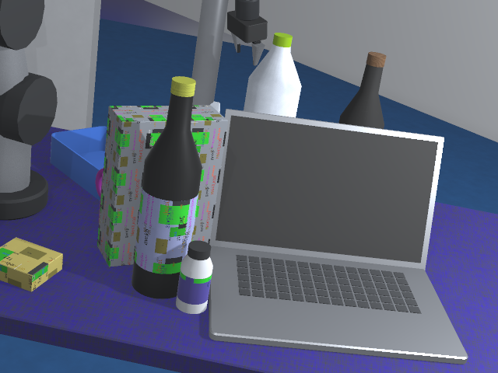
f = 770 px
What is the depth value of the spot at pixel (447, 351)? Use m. I'd estimate 1.02 meters.
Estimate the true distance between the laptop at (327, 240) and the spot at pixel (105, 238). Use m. Roughly 0.34 meters.
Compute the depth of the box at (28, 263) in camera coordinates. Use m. Looks like 1.03 meters.
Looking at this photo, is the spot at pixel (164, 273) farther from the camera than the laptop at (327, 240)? no
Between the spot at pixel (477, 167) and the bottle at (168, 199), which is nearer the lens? Should be the bottle at (168, 199).
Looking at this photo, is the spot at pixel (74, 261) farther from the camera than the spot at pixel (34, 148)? no
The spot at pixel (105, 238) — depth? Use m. It's about 1.11 meters away.
